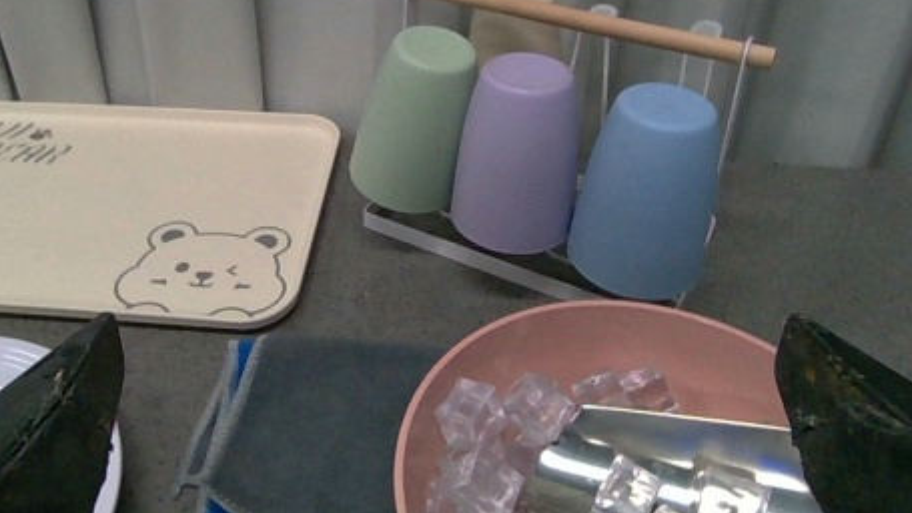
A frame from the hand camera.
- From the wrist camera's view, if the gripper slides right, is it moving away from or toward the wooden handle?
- toward
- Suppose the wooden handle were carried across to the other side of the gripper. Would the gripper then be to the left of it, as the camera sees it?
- no
